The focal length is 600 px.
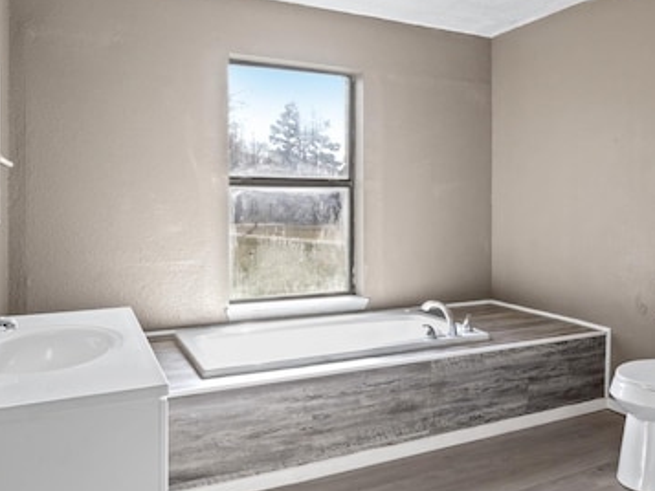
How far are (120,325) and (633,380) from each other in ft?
6.83

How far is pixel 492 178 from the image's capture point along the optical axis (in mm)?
4301

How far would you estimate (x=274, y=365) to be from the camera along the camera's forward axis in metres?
2.76

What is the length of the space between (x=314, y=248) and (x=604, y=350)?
188 centimetres

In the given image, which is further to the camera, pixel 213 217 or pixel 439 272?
pixel 439 272

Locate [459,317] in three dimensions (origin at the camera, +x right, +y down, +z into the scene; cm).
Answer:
(86, 47, 384)

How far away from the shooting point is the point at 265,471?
2676 millimetres

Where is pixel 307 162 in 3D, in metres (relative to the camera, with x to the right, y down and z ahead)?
(-0.12, -0.54, 3.88)

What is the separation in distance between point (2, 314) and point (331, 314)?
1.75 m

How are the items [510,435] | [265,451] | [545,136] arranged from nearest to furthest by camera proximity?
[265,451] < [510,435] < [545,136]

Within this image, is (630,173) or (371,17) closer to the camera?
(630,173)

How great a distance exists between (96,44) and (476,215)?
2.65 metres

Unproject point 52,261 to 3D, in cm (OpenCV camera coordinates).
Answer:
(-140, 7, 325)

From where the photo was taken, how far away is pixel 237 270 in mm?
3734

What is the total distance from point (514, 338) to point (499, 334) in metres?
0.10

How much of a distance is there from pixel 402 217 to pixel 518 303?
102 centimetres

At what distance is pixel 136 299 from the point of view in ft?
11.2

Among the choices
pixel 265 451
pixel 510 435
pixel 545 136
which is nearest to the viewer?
pixel 265 451

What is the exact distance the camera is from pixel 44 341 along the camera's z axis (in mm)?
2151

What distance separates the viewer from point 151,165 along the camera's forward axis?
11.1 feet

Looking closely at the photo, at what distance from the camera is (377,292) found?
3.99 meters

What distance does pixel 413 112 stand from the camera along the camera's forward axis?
404 centimetres
